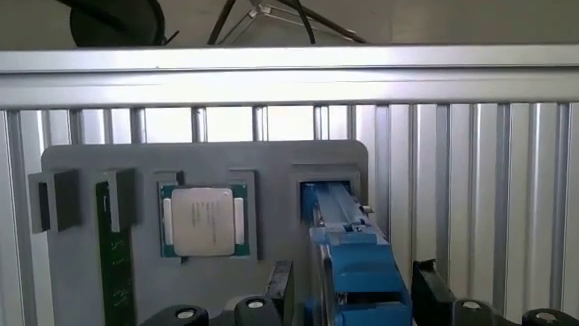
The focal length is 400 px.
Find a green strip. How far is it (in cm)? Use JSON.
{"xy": [116, 265], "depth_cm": 24.1}
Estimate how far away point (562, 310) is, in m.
0.263
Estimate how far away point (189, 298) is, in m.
0.245
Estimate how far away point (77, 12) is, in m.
0.965
